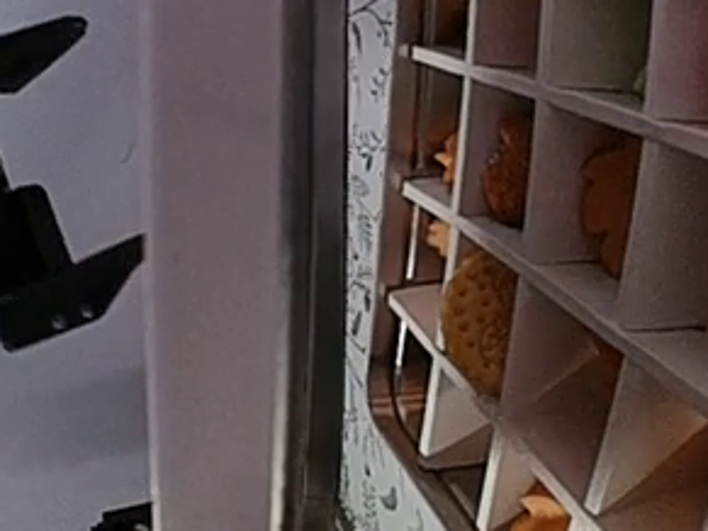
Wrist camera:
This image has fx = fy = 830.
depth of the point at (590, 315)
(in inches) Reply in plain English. Along the camera's viewing axis, the point at (590, 315) is 7.3 in out.
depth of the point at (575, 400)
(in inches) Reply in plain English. Along the camera's viewing axis, the point at (575, 400) is 9.0 in out.
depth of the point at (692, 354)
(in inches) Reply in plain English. Along the camera's viewing axis, the point at (692, 354) is 6.5 in out.
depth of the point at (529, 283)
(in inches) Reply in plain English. Along the camera's viewing axis, the point at (529, 283) is 8.4 in out.
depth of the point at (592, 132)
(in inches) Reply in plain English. Along the camera's viewing axis, the point at (592, 132) is 8.0 in out.
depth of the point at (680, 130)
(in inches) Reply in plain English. Along the camera's viewing axis, the point at (680, 130) is 6.0 in out.
